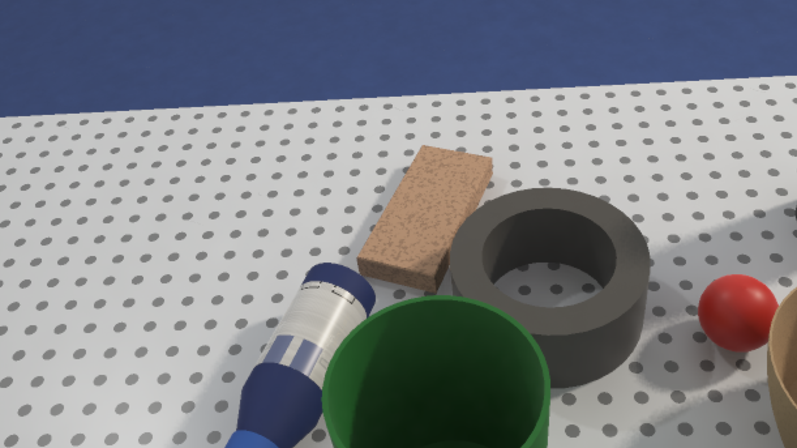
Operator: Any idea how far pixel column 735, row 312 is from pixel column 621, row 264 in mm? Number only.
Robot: 64
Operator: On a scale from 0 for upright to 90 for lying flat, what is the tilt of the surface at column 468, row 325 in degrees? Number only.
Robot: 1
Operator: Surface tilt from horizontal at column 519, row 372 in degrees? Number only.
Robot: 88
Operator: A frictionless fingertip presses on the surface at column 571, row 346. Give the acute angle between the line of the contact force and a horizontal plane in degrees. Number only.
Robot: 0
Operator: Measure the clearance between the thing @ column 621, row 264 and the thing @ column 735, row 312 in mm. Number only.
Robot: 28
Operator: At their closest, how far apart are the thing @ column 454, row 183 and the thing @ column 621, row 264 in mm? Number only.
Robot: 13
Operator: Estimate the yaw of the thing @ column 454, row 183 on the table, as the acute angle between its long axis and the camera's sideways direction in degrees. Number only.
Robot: 68
